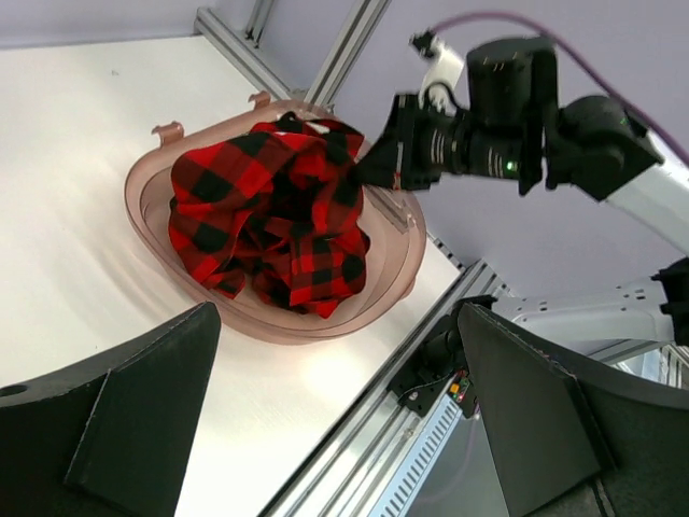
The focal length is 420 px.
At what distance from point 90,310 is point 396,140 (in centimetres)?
38.7

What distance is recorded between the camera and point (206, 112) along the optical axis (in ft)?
2.39

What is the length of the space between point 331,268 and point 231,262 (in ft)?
0.45

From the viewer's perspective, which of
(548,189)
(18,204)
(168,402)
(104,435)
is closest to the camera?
(104,435)

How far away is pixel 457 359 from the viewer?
2.009 ft

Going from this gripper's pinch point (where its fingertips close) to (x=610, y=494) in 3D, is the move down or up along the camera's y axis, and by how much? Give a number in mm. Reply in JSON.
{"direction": "down", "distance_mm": 20}

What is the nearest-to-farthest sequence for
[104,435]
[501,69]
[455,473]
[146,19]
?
[104,435] → [501,69] → [455,473] → [146,19]

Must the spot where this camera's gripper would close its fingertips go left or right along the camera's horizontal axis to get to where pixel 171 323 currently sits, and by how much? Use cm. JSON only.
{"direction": "left", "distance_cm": 4.9}

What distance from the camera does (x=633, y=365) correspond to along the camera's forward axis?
0.95 meters

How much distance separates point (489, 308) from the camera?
0.57 meters

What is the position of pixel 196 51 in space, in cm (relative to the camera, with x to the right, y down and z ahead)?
(-29.0, -41.0, 80.6)

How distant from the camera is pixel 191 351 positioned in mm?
123

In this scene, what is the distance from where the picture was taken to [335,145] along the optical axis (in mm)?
513

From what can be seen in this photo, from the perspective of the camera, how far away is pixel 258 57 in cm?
83.8

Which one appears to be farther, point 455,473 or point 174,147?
point 455,473

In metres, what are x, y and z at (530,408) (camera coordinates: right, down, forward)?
(0.043, 0.034, 0.096)

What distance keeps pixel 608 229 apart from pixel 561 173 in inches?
17.69

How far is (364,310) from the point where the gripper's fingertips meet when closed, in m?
0.39

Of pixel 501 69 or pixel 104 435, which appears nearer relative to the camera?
pixel 104 435

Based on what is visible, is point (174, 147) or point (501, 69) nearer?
point (501, 69)

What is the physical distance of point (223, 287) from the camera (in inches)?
20.74

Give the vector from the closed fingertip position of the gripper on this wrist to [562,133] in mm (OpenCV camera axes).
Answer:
(189, -131, 210)

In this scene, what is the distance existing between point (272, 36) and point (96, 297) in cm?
73.5

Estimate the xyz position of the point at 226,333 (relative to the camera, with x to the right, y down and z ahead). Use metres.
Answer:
(-0.152, 0.090, 0.535)

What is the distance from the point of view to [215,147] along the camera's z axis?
19.05 inches

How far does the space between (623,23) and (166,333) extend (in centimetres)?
74.4

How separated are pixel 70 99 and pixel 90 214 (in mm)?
208
